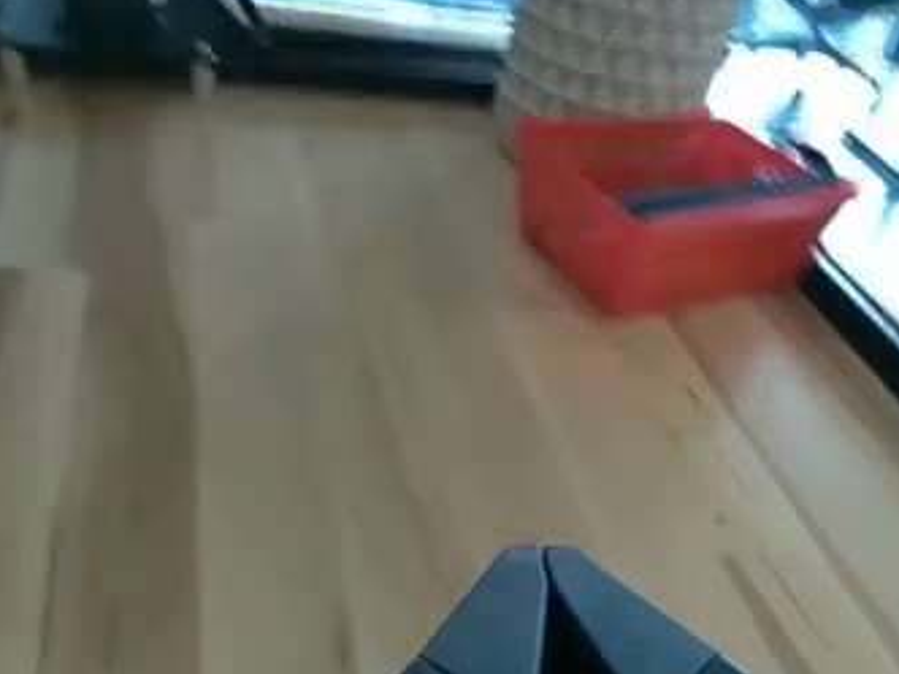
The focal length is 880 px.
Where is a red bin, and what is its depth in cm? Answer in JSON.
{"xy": [694, 255], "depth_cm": 42.4}
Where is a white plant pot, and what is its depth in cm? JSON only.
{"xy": [621, 33], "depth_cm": 46.7}
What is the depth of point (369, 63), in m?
0.579
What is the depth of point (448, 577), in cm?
28.6
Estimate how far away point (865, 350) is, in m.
0.437
